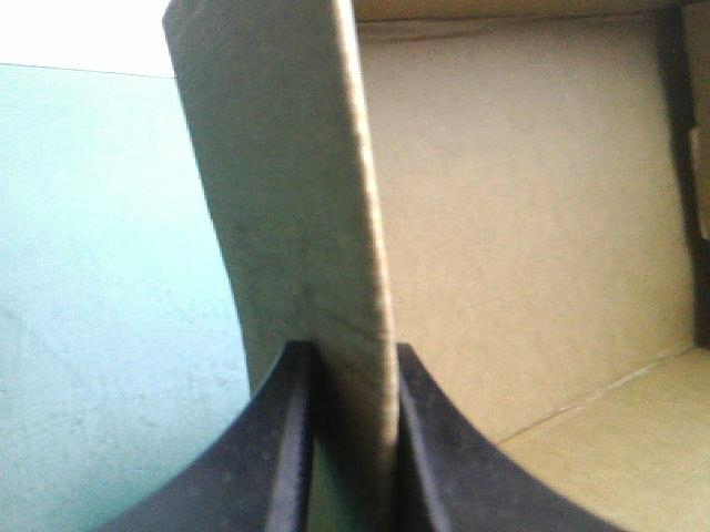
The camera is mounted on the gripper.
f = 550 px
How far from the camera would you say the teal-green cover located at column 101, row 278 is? 0.407 meters from the camera.
